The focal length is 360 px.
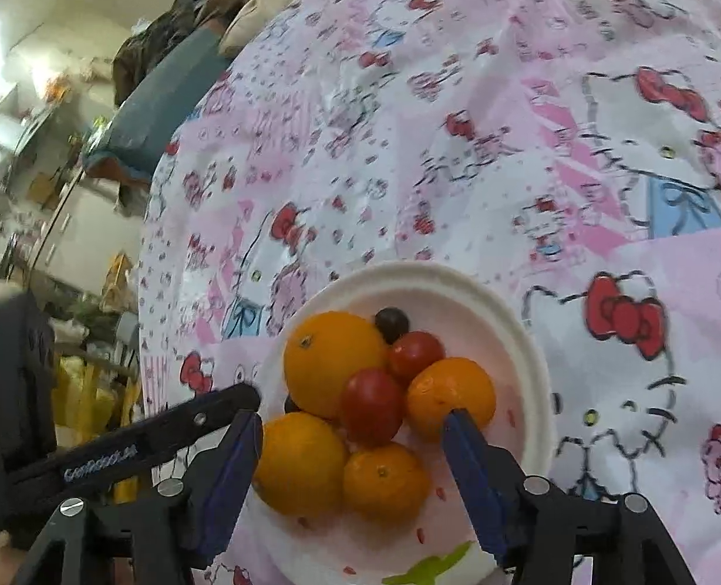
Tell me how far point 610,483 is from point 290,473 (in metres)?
0.149

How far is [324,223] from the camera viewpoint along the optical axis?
27.9 cm

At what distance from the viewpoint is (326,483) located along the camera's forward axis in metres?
0.164

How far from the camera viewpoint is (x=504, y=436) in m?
0.151

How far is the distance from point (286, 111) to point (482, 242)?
32.3 centimetres

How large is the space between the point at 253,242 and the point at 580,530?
34.1cm

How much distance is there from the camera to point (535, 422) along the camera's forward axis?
0.434 feet

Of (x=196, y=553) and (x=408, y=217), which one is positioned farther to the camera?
(x=408, y=217)

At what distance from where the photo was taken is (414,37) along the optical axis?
12.09 inches

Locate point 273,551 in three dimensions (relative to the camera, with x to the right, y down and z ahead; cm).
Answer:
(-5.1, 15.3, 17.1)

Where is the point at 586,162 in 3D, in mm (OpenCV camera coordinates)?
(130, -78, 170)

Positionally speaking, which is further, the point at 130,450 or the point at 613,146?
the point at 613,146

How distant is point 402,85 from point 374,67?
5.4 centimetres

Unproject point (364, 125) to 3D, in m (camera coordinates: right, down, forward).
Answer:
(0.004, -0.148, 0.296)

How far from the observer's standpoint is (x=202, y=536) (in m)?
0.059

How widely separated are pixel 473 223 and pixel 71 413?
188.5 centimetres

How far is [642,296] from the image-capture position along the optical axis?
125 mm

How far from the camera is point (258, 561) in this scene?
19.8cm

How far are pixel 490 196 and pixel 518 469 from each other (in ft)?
0.545

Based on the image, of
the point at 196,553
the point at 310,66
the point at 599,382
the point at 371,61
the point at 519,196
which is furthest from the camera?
the point at 310,66

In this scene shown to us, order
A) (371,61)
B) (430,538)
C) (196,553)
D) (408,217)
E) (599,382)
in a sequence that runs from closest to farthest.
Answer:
(196,553) → (599,382) → (430,538) → (408,217) → (371,61)

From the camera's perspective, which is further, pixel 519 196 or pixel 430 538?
pixel 519 196

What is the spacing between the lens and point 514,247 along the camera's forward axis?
183mm
